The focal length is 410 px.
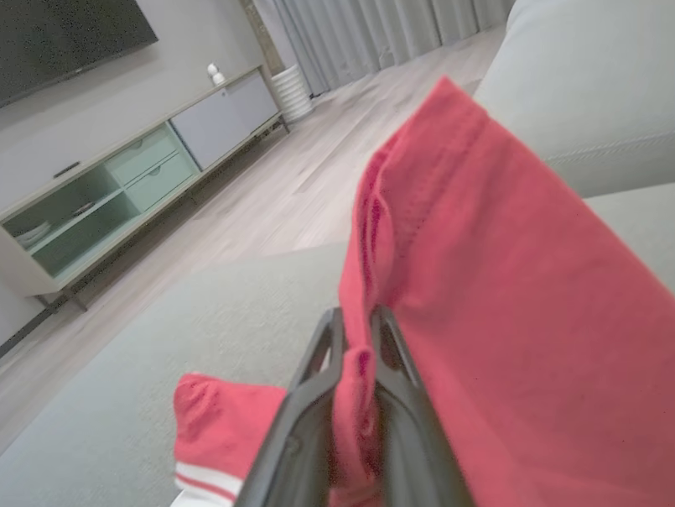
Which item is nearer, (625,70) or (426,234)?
(426,234)

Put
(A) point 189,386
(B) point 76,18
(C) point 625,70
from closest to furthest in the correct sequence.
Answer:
(A) point 189,386 → (C) point 625,70 → (B) point 76,18

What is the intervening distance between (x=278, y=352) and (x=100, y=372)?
26.5 centimetres

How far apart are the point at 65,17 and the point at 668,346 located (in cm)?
287.1

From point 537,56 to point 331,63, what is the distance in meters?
3.505

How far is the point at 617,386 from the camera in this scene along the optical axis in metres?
0.109

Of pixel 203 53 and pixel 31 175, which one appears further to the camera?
pixel 203 53

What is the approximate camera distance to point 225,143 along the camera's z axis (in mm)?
2660

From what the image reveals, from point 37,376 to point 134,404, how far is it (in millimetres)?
1514

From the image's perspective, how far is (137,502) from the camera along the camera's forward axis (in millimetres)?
263

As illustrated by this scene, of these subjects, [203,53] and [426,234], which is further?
[203,53]

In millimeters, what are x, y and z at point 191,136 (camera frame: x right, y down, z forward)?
(-827, -662, 2439)

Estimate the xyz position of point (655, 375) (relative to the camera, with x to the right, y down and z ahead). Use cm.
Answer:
(8.9, 3.4, 10.8)

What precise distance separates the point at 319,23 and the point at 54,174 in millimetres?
2621

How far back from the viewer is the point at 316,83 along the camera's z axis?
4.114 meters

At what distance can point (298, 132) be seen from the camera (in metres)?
3.106

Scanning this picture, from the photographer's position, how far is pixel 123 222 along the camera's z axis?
216.5cm

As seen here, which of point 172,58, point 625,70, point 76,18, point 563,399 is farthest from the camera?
point 172,58

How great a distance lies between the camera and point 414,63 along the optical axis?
10.971ft

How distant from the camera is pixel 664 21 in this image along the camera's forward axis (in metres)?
0.607

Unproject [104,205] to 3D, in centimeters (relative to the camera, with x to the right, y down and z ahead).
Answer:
(-114.5, -23.4, 208.9)

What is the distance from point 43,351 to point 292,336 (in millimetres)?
1819

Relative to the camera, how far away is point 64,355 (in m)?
1.558
